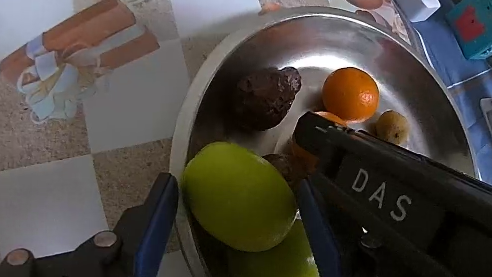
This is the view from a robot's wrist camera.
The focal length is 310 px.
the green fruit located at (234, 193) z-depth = 10.6 cm.
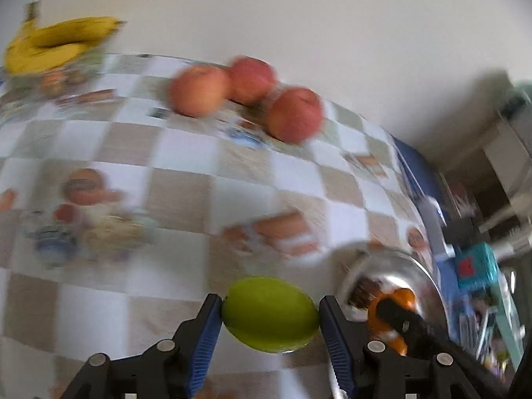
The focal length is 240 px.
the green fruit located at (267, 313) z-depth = 10.4 cm.
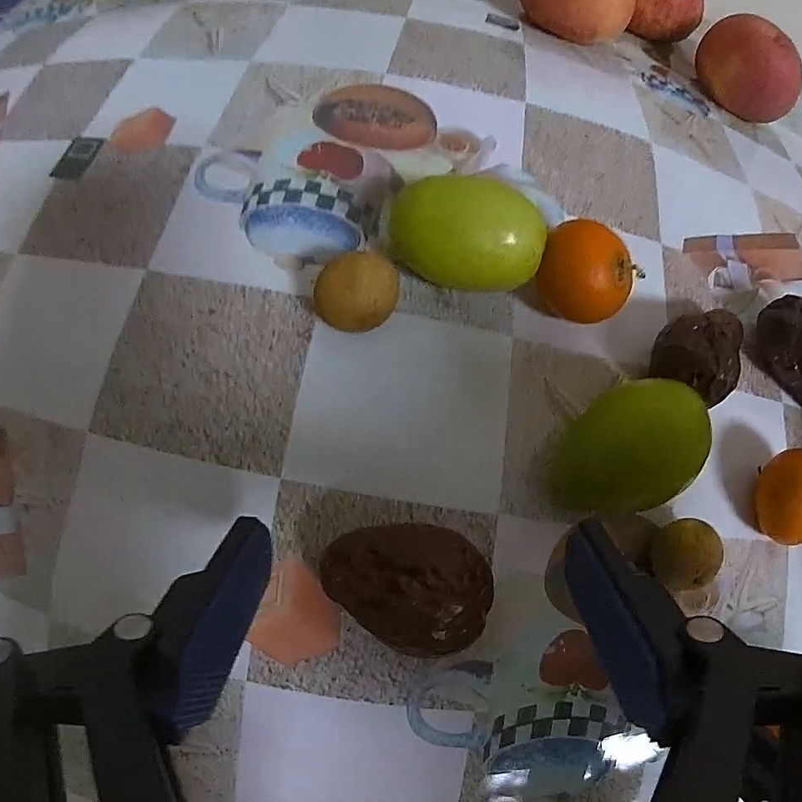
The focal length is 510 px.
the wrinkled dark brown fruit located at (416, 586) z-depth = 11.3 cm.
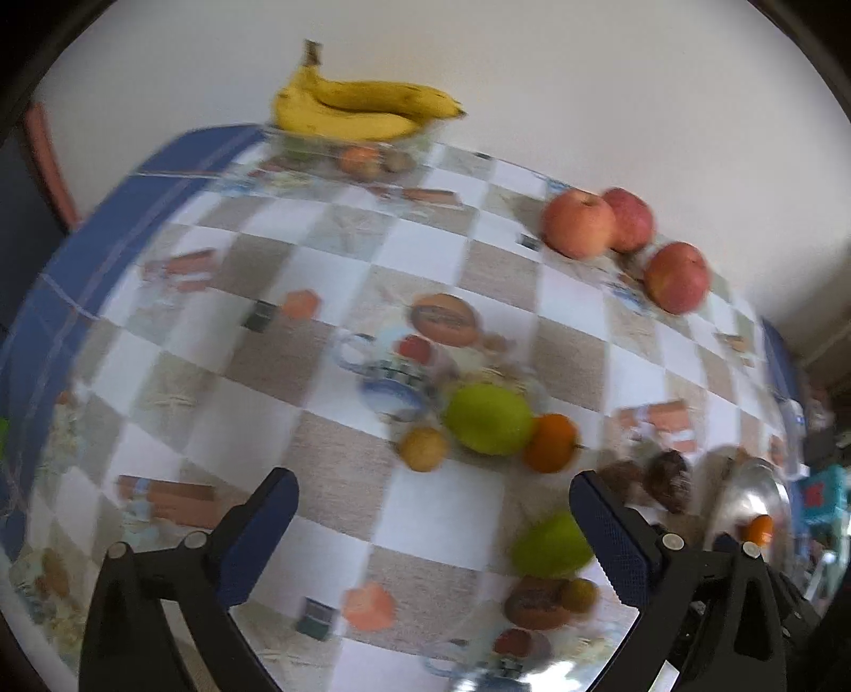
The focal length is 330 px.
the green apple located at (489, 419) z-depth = 16.8 cm.
